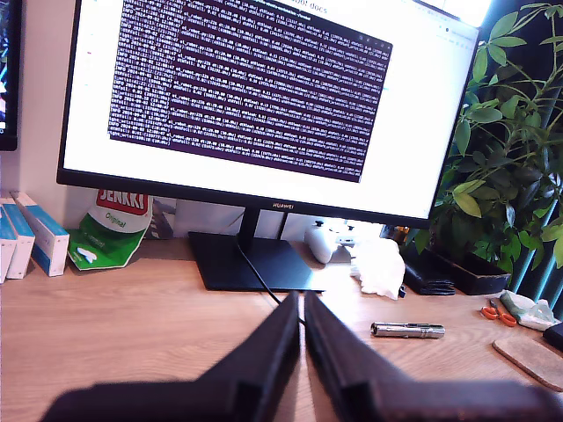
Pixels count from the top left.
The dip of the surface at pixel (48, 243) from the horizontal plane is 88 degrees.
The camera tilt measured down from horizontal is 15 degrees.
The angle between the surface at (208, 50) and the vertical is 5 degrees.
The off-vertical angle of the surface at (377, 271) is 51 degrees.
